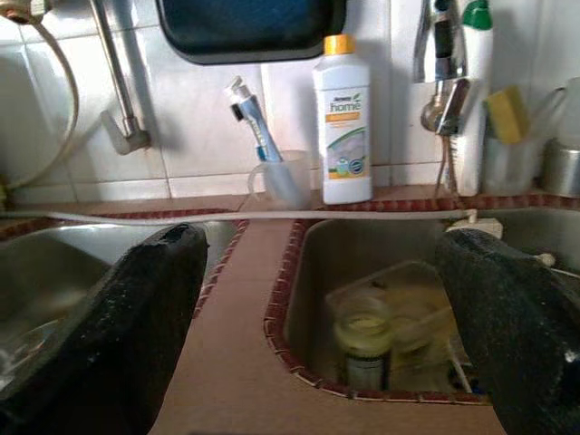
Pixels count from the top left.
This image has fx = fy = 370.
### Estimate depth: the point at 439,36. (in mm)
335 millimetres

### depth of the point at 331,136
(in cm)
48.6 centimetres

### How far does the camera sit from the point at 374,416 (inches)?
7.9 inches

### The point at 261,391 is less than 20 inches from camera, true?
yes

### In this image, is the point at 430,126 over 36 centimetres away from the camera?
yes

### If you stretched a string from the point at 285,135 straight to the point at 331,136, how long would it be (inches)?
4.2 inches

